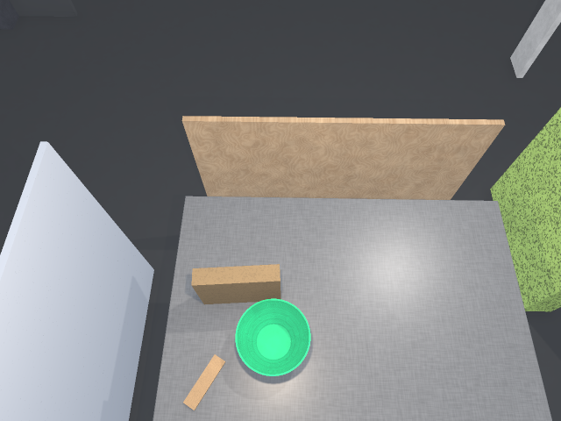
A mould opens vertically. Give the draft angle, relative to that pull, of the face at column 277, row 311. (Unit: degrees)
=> Approximately 31°.
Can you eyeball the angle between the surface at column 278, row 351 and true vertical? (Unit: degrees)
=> Approximately 90°.
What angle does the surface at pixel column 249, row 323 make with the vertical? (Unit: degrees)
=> Approximately 30°.
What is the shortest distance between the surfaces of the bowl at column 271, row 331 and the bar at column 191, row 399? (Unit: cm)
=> Approximately 7 cm.
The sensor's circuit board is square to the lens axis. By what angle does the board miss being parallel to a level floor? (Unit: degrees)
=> Approximately 27°.
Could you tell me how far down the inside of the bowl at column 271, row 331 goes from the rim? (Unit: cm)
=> Approximately 8 cm.
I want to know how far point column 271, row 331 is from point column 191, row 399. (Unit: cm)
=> Approximately 26 cm.
